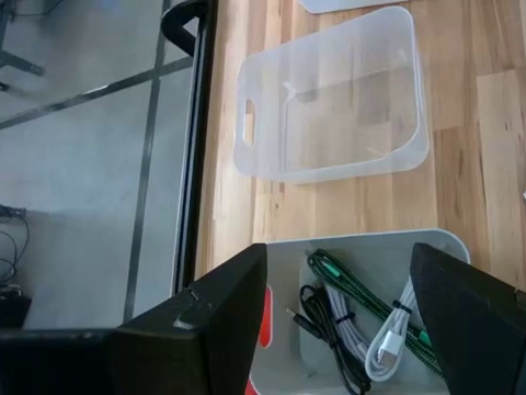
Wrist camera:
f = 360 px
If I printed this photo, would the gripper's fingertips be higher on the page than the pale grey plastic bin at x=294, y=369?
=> yes
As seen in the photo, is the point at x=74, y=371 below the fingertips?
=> yes
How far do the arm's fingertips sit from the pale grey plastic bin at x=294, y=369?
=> roughly 0.30 m
